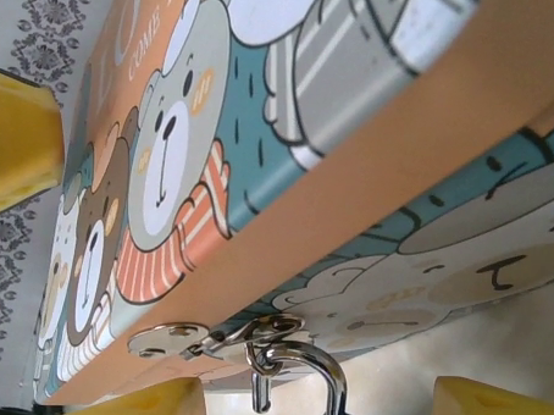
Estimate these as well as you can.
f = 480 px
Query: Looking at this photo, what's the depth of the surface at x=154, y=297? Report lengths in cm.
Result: roughly 7.3 cm
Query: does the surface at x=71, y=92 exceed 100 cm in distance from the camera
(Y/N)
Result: N
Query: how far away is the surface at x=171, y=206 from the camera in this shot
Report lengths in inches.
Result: roughly 2.9 in
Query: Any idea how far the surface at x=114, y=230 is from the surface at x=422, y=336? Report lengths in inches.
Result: roughly 3.1 in
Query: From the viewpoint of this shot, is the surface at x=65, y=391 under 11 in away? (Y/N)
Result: Y
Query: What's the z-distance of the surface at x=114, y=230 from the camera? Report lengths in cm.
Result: roughly 10.0 cm
